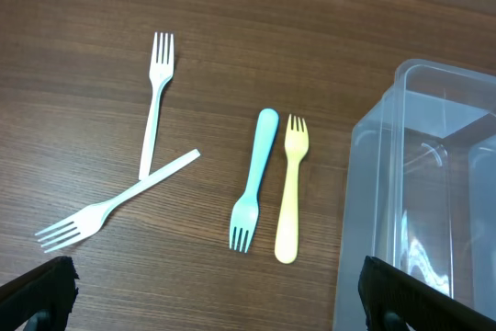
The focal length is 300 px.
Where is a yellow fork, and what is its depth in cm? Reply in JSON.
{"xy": [297, 132], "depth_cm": 32.4}
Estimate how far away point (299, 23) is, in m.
0.385
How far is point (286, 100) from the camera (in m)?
0.345
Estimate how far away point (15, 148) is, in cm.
30.1
